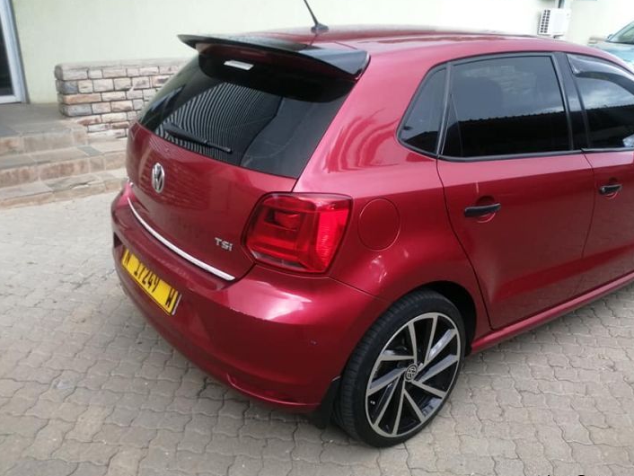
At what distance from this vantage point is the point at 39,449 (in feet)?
7.89

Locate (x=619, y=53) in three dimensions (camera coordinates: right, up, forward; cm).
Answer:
(508, 310, 949)

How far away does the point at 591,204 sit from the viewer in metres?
2.87

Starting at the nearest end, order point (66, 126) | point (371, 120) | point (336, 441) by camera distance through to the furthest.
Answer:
point (371, 120)
point (336, 441)
point (66, 126)

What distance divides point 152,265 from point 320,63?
108cm

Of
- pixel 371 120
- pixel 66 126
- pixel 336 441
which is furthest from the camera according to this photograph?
pixel 66 126

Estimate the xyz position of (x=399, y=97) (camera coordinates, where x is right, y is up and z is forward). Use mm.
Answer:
(320, 548, 2210)

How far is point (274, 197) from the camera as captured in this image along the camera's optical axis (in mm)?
1995

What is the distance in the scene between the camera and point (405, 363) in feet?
7.87

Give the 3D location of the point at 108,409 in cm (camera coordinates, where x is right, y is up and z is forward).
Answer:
(-96, -79, 265)

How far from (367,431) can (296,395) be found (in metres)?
0.42

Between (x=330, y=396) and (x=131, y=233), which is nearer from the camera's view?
(x=330, y=396)

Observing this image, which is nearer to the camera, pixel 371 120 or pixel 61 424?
pixel 371 120

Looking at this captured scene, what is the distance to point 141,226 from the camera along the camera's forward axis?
8.54ft

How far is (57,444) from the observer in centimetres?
244

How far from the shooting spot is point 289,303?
2011mm

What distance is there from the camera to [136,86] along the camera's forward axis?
6.11 metres

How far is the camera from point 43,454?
2.38 metres

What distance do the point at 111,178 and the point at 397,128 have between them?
403cm

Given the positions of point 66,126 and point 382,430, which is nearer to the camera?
point 382,430

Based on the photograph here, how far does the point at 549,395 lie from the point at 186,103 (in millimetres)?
2247

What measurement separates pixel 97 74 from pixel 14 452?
14.5 ft

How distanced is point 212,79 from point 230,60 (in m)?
0.12
